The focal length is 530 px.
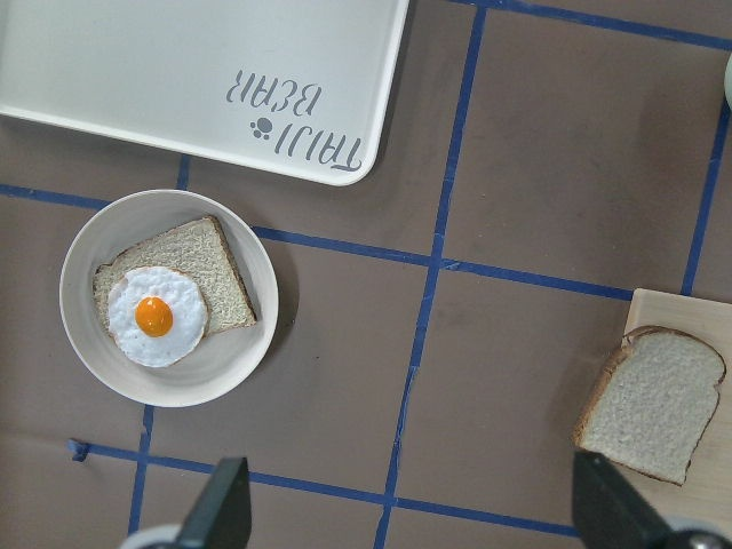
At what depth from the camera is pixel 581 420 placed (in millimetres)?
492

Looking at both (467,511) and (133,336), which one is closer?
(133,336)

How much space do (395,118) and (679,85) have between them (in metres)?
0.261

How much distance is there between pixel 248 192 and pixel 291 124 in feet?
0.246

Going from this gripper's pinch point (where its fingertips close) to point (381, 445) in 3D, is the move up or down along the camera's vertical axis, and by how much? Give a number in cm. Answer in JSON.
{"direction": "down", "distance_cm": 11.1}

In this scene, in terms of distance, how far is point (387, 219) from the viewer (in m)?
0.496

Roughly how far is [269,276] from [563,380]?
29.7 cm

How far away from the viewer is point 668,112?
1.583ft

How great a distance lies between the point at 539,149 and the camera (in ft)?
1.600

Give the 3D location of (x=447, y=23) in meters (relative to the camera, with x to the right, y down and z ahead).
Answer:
(0.068, -0.224, 0.478)

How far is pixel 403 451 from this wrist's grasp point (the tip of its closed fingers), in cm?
37.6

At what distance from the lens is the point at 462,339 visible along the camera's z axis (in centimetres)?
50.6

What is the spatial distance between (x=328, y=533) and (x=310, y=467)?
0.071 metres

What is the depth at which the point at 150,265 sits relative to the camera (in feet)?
1.592

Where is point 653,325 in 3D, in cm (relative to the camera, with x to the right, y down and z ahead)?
(26.1, 5.1, 49.0)

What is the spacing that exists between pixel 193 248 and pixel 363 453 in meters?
0.254

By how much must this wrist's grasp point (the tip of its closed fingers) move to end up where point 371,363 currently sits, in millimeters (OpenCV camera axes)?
(-12, 29, 350)

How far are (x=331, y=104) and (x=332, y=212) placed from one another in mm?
98

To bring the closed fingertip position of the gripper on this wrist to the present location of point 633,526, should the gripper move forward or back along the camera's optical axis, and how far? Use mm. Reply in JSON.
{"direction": "back", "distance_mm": 48}

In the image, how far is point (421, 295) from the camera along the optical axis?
0.503 metres

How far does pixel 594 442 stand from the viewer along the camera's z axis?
48.7 cm

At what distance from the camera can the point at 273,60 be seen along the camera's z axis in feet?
1.585

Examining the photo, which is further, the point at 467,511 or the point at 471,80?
the point at 467,511

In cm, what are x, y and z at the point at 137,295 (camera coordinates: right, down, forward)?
(-21.4, 2.2, 48.2)

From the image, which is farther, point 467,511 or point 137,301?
point 467,511
